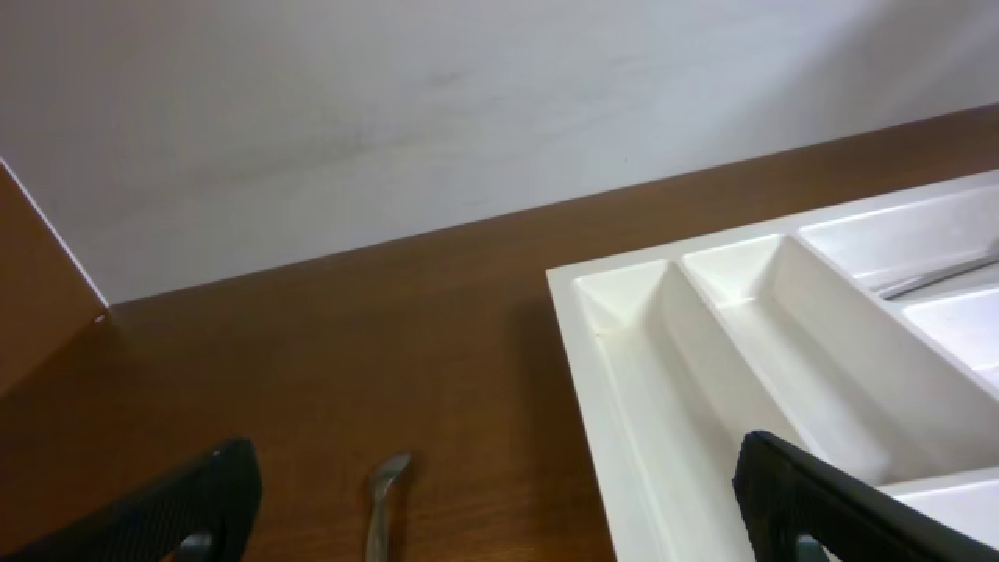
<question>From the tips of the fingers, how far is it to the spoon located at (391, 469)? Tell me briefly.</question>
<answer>About 24.7 cm from the spoon located at (391, 469).</answer>
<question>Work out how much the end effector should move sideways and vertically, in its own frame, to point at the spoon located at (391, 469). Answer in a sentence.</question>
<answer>The gripper should go 6.9 cm to the left and 17.2 cm down.</answer>
